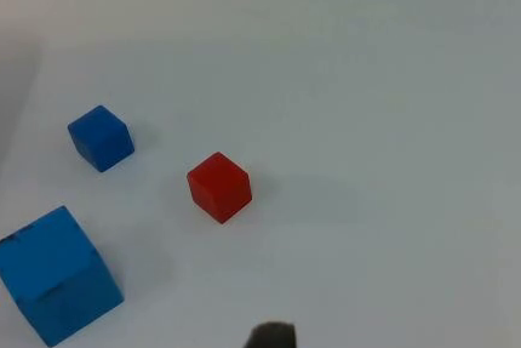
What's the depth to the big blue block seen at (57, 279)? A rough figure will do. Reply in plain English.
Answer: It's roughly 41 cm from the lens.
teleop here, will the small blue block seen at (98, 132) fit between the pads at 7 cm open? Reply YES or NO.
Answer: YES
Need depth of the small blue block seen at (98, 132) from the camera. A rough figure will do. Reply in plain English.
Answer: Approximately 50 cm.
